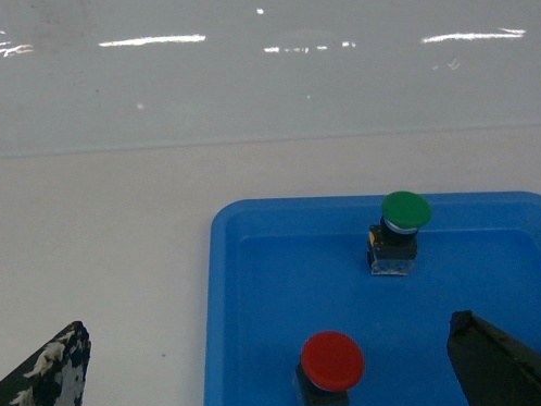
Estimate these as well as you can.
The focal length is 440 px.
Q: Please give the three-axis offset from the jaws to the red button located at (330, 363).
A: The TCP reaches the red button located at (330, 363) after a tool-frame translation of 5.0 centimeters right, 12.8 centimeters down and 11.4 centimeters forward.
